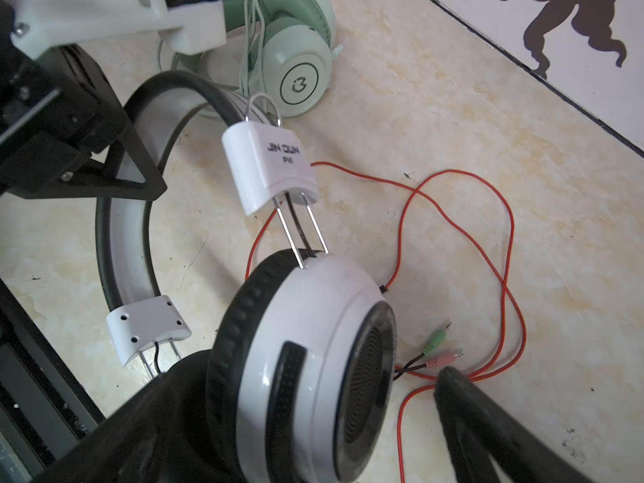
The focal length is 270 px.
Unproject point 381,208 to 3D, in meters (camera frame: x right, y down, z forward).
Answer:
(0.074, -0.040, 0.350)

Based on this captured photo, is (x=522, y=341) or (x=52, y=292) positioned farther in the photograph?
(x=522, y=341)

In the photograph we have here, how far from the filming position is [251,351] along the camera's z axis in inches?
3.60

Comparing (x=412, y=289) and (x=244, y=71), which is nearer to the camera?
(x=244, y=71)

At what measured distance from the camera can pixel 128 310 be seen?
173mm

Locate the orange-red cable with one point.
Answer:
(511, 234)

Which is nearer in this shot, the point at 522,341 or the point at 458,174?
the point at 522,341

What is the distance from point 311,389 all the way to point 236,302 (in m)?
0.038

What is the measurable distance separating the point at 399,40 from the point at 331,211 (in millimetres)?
304

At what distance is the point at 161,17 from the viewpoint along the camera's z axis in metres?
0.117

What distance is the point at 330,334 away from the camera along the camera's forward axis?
93 millimetres

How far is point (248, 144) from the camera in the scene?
10.3cm

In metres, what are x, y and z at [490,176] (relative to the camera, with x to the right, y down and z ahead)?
(0.230, -0.086, 0.388)

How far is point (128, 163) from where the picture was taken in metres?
0.168

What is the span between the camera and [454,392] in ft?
0.293

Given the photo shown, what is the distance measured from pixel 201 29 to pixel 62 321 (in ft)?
0.990

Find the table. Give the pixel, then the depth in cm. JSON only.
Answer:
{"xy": [578, 301], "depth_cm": 35.8}

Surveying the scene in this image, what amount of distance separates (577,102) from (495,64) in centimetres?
15.8

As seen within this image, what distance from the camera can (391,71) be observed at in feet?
1.352
